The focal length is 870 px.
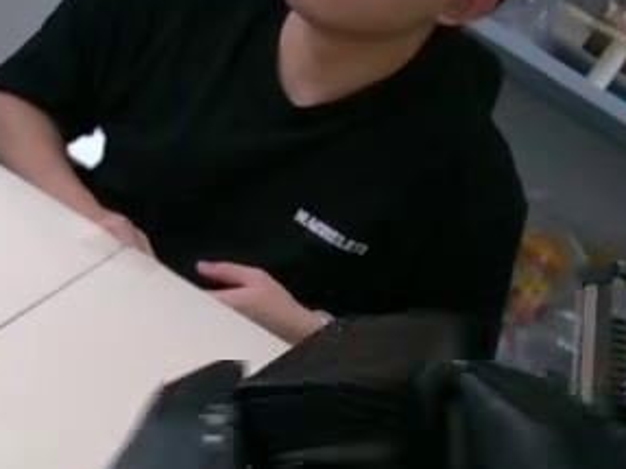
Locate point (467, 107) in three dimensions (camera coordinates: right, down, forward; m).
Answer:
(0.159, -0.129, 0.917)

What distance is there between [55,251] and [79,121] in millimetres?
322

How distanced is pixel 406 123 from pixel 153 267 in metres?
0.296

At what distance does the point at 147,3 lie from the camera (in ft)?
2.945

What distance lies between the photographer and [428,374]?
0.293ft

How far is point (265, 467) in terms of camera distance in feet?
0.288

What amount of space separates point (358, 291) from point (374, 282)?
0.018 meters

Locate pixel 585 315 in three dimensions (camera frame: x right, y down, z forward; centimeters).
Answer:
(7.4, 2.2, 23.7)

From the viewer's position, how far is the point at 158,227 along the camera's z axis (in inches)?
34.87

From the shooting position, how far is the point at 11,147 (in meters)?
0.856

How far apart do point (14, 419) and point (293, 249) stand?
1.602ft

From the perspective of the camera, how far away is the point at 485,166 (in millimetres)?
910

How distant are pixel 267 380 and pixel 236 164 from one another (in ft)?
2.563

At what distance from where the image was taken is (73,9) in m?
0.911

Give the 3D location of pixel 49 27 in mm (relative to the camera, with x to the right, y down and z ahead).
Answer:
(-278, -218, 918)

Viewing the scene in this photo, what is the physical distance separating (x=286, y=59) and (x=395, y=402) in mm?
809

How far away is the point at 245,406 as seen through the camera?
3.47 inches

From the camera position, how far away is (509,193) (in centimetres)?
92.8
